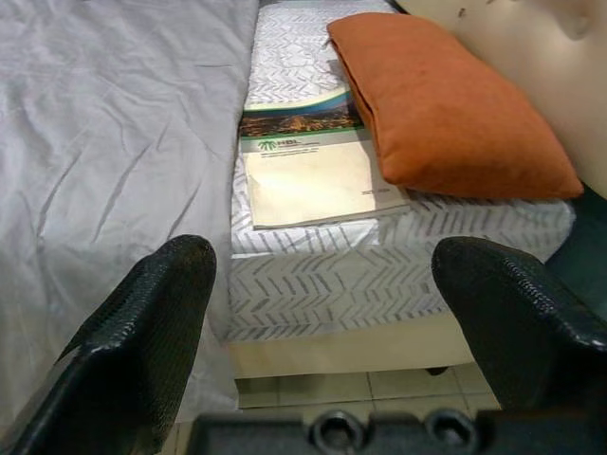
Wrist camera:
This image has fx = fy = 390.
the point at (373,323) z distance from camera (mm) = 555
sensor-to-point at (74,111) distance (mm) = 574
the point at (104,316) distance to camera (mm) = 63
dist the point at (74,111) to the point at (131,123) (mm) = 99
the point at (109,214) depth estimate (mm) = 453
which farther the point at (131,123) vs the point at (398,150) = point at (131,123)
